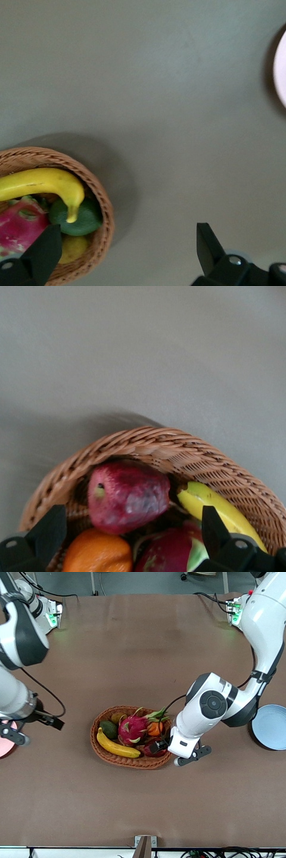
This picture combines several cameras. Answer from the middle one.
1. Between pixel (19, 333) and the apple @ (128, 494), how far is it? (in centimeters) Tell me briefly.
The real-world distance between the apple @ (128, 494) and pixel (19, 333) is approximately 18.8 cm.
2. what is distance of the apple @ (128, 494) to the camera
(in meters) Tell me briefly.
The z-distance from the camera to the apple @ (128, 494) is 0.206 m.
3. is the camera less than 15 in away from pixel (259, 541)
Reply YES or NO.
YES
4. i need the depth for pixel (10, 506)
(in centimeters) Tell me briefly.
Pixel (10, 506) is at a depth of 25.4 cm.
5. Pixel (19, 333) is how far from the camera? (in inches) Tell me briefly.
The range from the camera to pixel (19, 333) is 9.0 in.
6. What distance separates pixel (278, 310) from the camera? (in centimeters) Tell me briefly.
In this image, the depth of pixel (278, 310) is roughly 30.1 cm.
